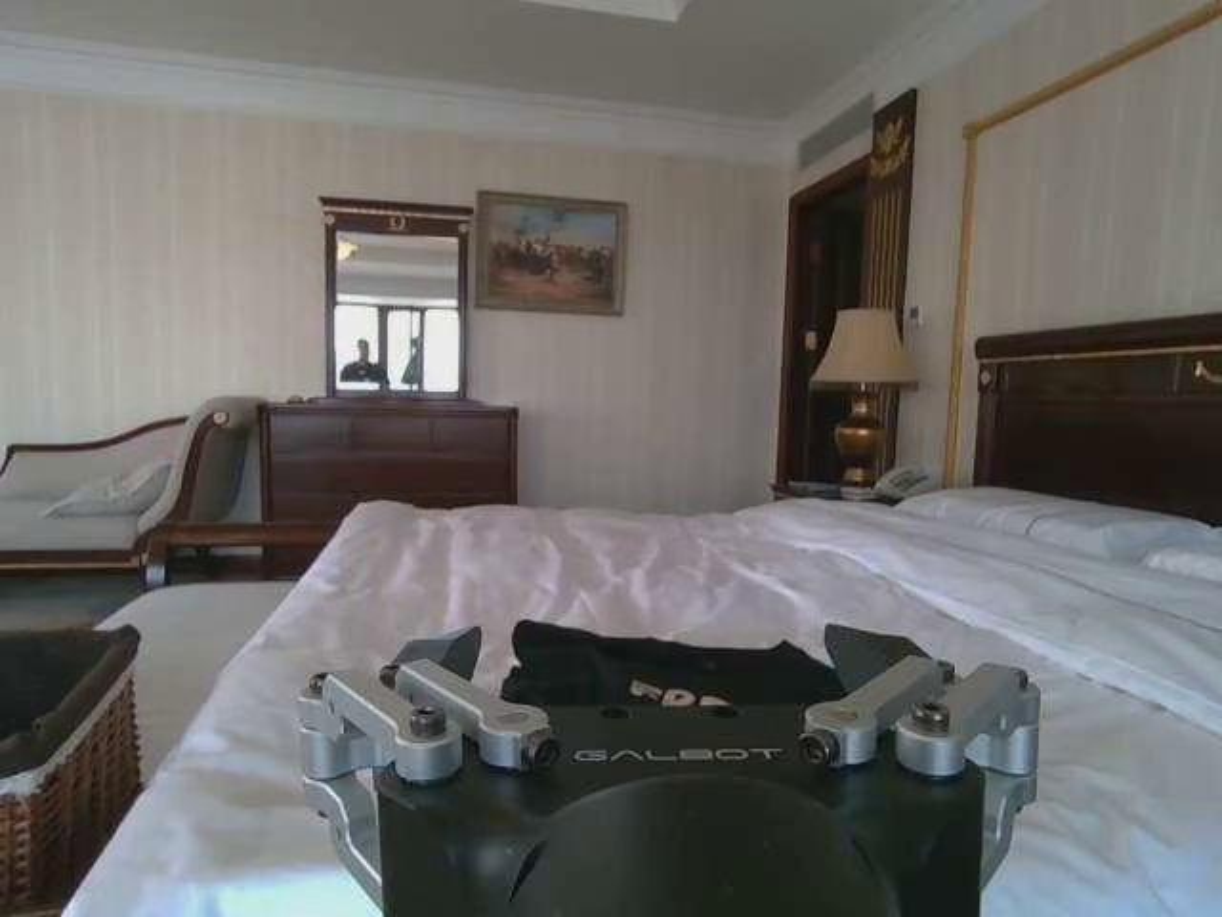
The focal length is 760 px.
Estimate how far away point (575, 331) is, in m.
4.031
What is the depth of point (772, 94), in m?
3.779
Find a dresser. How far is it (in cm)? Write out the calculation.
Pixel: (337, 453)
Edge pixels: (262, 461), (514, 461)
Size in pixels = 514 - 262 = 252 px
Real size ≈ 110.6 cm
Distance = focal length × real size / size in pixels = 760 × 110.6 / 252 = 333.6 cm
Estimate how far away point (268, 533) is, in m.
1.960
